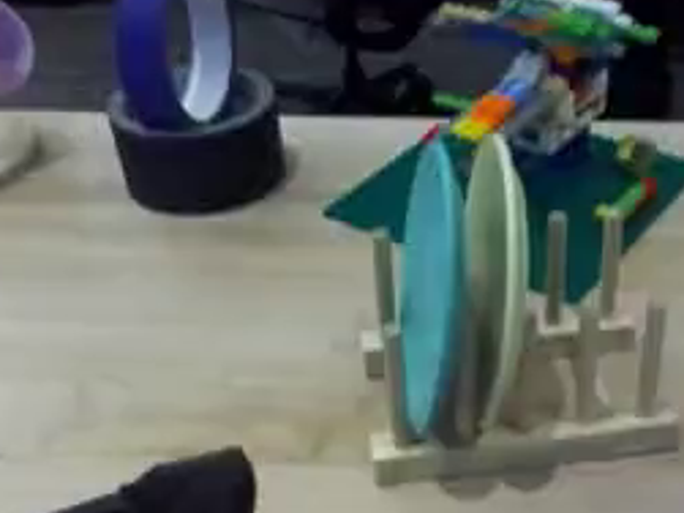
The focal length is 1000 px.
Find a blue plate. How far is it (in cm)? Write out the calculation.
Pixel: (434, 274)
Opposite edges: (431, 143), (431, 435)
Size in the image = 435 - 143 = 292 px
Actual size ~ 11.0 cm
Depth = focal length * actual size / size in the image = 1000 * 11.0 / 292 = 37.7 cm
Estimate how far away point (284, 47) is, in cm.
250.3
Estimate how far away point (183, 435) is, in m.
0.428
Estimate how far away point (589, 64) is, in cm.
54.0
